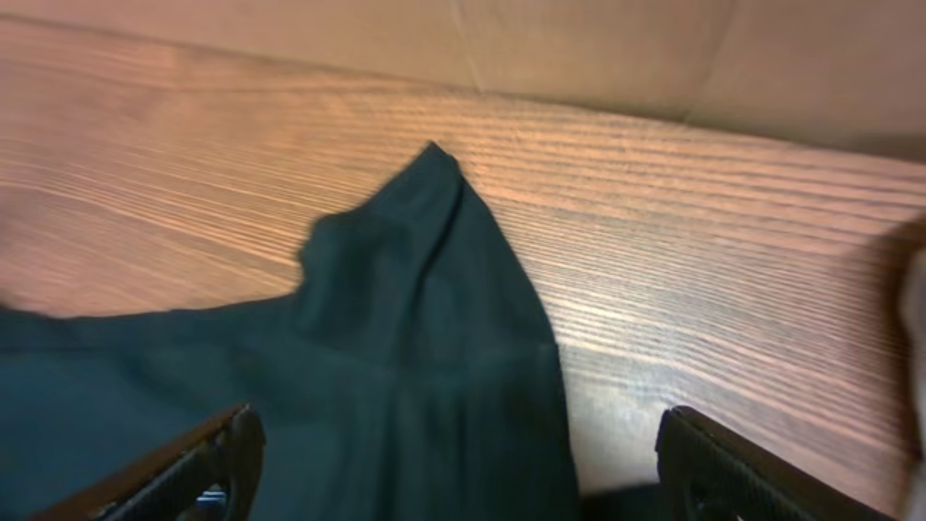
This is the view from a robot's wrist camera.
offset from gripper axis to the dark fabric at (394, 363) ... left: 4.0 centimeters and down: 10.6 centimeters
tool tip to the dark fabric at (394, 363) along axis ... 16.1 centimeters
